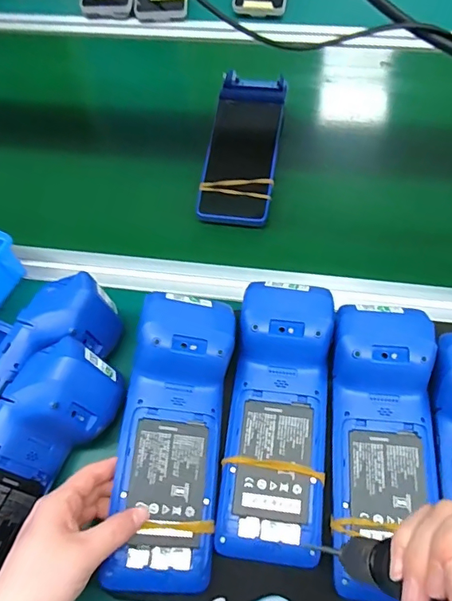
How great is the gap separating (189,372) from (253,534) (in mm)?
135

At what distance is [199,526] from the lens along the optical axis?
1.141 feet

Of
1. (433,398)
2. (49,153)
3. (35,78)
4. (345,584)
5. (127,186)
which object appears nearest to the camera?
(345,584)

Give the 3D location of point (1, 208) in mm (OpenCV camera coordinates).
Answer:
(-653, -269, 1350)

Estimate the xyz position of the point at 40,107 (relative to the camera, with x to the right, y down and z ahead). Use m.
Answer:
(-0.469, -0.488, 1.168)

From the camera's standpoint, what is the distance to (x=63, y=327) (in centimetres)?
38.5

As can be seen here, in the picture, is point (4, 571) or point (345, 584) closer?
point (4, 571)

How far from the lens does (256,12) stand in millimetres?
703

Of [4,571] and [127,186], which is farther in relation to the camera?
[127,186]

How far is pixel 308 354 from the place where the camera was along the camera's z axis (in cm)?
39.2

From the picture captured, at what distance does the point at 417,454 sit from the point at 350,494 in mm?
63

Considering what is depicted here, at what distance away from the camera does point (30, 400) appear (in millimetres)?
354

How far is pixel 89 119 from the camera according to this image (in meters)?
1.245

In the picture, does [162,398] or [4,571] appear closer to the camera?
[4,571]

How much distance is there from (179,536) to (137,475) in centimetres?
5.4

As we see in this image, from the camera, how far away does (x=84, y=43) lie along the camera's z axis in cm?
109.1

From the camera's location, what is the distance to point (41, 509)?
1.030 ft

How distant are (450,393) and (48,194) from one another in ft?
4.199

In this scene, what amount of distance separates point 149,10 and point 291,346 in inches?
24.38

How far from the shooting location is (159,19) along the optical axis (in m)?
0.721

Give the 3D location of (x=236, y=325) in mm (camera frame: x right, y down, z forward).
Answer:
(9, 22, 411)

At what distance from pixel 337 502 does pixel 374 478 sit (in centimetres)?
3.4

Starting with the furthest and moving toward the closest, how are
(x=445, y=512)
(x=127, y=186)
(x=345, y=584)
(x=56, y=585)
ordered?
1. (x=127, y=186)
2. (x=345, y=584)
3. (x=56, y=585)
4. (x=445, y=512)
